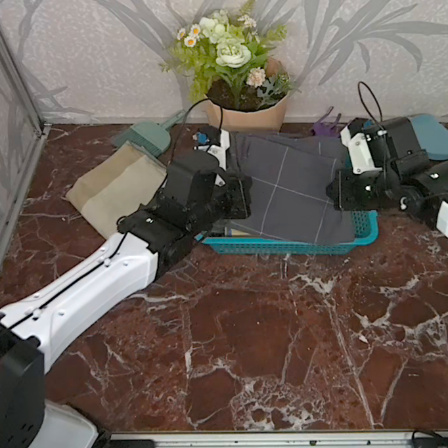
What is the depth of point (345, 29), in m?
1.08
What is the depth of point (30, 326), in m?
0.46
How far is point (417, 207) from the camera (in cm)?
59.7
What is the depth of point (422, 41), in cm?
110.7
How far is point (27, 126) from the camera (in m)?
1.24
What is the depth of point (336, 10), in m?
1.05
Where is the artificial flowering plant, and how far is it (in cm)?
(224, 56), 91.3 cm
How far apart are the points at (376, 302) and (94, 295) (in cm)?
60.5
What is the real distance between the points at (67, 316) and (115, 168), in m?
0.65
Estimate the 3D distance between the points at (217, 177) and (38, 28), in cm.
66.6
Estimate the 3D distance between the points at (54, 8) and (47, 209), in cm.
43.3
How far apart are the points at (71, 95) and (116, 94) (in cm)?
11.3
